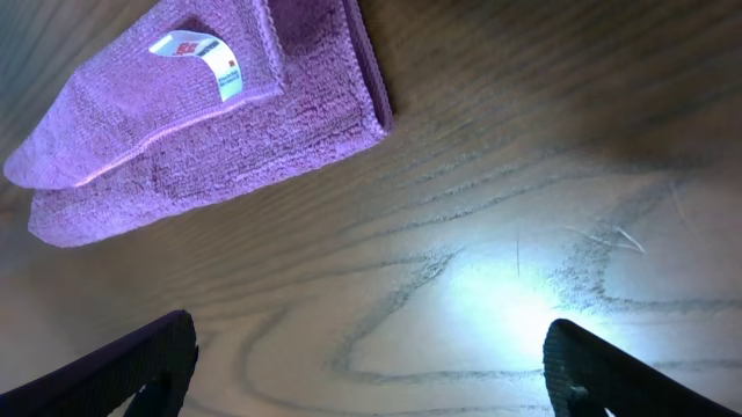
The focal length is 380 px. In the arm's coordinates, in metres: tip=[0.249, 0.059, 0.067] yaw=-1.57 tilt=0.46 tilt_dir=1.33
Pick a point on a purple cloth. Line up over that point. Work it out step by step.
Purple cloth: pixel (135, 94)
Where the gripper would land: (449, 234)
Error right in the image ~ -0.157 m
Error up in the image ~ 0.057 m
Image right, in the arm's axes = (cos(yaw), sin(yaw)) = (cos(-1.57), sin(-1.57)) = (0.001, -1.000)
Image up, in the arm's axes = (-sin(yaw), cos(yaw)) = (1.000, 0.001)
Move = error right * image right + error up * image up = -0.157 * (0.001, -1.000) + 0.057 * (1.000, 0.001) = (0.057, 0.157) m
Goal = tip + move = (0.249, 0.059) + (0.057, 0.157) = (0.306, 0.216) m
Distance to move = sqrt(0.057**2 + 0.157**2) = 0.167 m
Lined up to begin with (within 0.02 m)? 0.167 >= 0.02, so no
